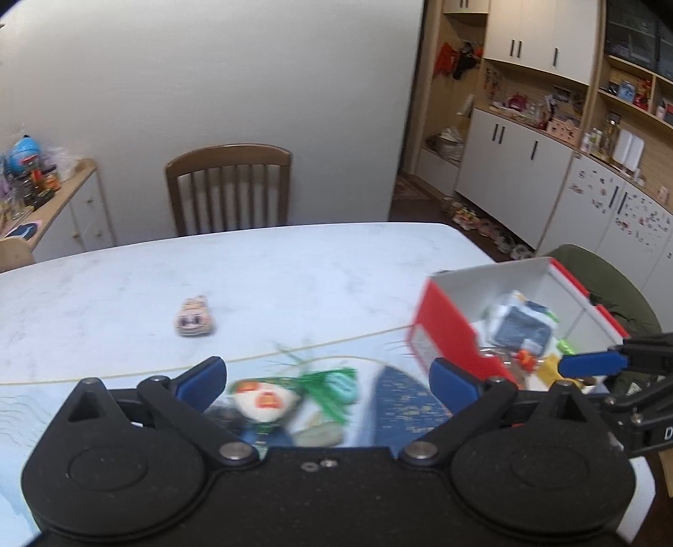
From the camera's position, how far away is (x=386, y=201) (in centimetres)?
148.9

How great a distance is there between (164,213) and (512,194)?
226.1 cm

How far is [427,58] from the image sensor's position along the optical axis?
234.3 cm

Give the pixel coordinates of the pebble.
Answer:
(263, 400)

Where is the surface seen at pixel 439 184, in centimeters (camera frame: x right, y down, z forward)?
(104.6, -98.5, 278.8)

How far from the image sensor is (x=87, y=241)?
0.800 metres

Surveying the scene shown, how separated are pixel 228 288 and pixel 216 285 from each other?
0.022 meters

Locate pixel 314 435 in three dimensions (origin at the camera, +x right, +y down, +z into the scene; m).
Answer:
(-0.016, 0.145, 0.282)

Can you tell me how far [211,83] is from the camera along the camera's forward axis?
886mm

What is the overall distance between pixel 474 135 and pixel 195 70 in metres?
2.221

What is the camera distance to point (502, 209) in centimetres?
213.5

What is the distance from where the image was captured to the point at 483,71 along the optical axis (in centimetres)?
190.5

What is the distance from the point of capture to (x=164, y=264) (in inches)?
19.36

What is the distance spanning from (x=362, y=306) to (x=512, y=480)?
419 millimetres

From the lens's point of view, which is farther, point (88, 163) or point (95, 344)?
point (88, 163)

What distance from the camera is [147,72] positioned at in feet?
2.484

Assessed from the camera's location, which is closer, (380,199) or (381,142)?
(381,142)
